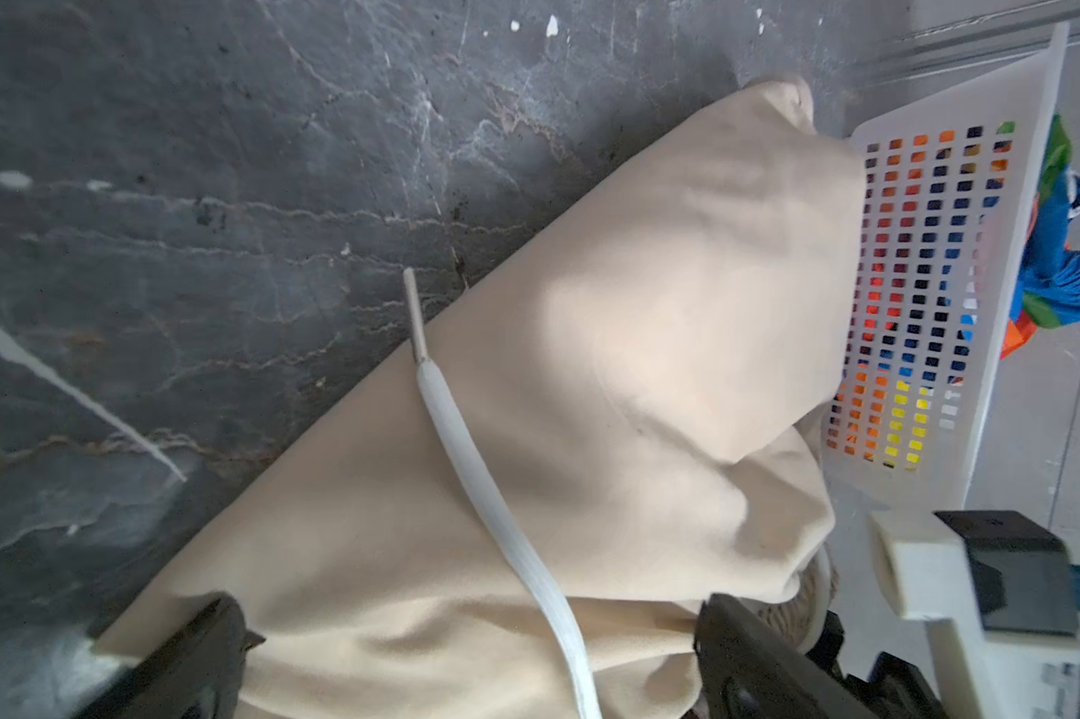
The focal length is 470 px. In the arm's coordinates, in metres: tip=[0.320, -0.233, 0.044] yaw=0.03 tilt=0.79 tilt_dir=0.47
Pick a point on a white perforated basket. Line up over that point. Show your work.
White perforated basket: at (954, 152)
Where the gripper would land: (429, 609)
Offset right in the picture ≈ 0.409 m
Offset up in the picture ≈ 0.150 m
Picture right, in the arm's axes = (cos(yaw), sin(yaw)) = (cos(0.03), sin(0.03)) = (1.000, 0.030)
Picture up, in the arm's axes = (-sin(yaw), cos(yaw)) = (-0.030, 1.000)
Move = offset right · picture right + offset up · picture up = 0.409 · (1.000, 0.030) + 0.150 · (-0.030, 1.000) = (0.404, 0.162) m
Goal = tip + move = (0.320, -0.233) + (0.404, 0.162) = (0.724, -0.071) m
Distance to move = √(0.404² + 0.162²) = 0.435 m
Lined up before moving (within 0.02 m)? 0.435 ≥ 0.02, so no
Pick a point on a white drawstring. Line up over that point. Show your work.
White drawstring: at (586, 704)
Where the gripper would land: (429, 609)
Offset right in the picture ≈ 0.041 m
Offset up in the picture ≈ -0.038 m
Picture right, in the arm's axes = (cos(yaw), sin(yaw)) = (cos(0.03), sin(0.03)) = (1.000, 0.030)
Picture up, in the arm's axes = (-sin(yaw), cos(yaw)) = (-0.030, 1.000)
Move = offset right · picture right + offset up · picture up = 0.041 · (1.000, 0.030) + (-0.038) · (-0.030, 1.000) = (0.042, -0.037) m
Goal = tip + move = (0.320, -0.233) + (0.042, -0.037) = (0.362, -0.270) m
Distance to move = √(0.042² + (-0.037)²) = 0.056 m
Lined up before moving (within 0.02 m)? 0.056 ≥ 0.02, so no
